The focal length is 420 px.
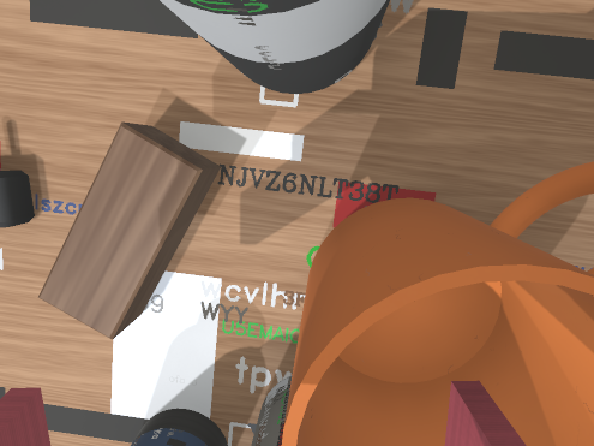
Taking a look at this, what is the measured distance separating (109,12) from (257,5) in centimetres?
14.0

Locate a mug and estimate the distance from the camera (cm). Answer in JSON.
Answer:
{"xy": [449, 331], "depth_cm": 18.3}

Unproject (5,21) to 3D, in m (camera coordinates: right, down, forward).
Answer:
(-0.123, -0.085, 0.179)

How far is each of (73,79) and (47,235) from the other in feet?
0.232

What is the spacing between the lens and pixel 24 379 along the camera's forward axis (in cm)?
20.8

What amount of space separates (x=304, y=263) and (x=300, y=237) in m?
0.012

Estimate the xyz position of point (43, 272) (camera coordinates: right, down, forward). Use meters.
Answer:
(-0.119, 0.023, 0.197)

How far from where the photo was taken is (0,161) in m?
0.190

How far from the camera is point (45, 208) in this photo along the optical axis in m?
0.192

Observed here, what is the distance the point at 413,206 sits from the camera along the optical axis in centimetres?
15.4

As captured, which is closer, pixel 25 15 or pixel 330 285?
pixel 330 285

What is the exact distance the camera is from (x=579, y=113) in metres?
0.168

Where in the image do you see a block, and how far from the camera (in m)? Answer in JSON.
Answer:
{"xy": [127, 229], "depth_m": 0.159}

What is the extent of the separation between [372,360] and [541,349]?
0.069m

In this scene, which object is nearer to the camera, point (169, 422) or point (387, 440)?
point (387, 440)

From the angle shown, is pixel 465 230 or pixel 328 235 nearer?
pixel 465 230

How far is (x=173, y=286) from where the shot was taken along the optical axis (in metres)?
0.194

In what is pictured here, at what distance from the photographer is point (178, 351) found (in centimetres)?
19.9

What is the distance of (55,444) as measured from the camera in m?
0.213
